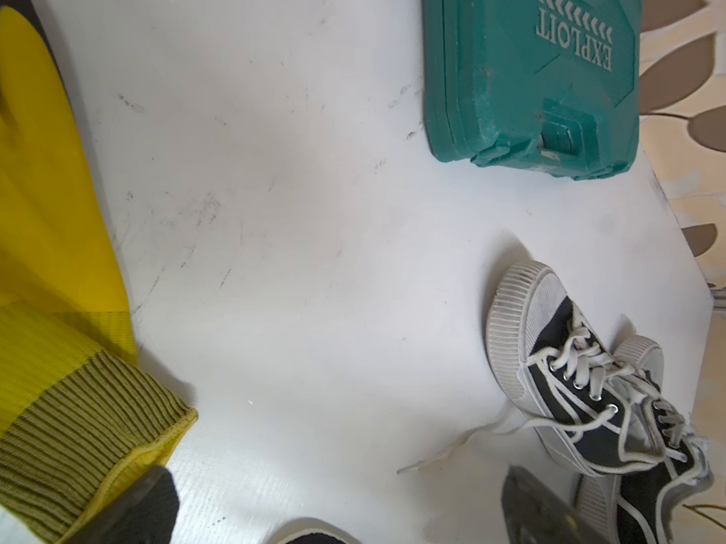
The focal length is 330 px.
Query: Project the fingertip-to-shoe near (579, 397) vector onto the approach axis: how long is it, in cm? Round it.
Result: I'd say 16 cm.
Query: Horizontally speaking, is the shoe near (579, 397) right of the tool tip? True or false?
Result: true
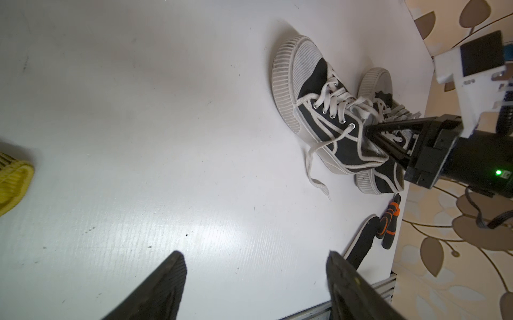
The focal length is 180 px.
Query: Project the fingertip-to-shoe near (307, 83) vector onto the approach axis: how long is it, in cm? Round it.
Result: I'd say 19 cm.
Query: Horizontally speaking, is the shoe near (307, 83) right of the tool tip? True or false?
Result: true
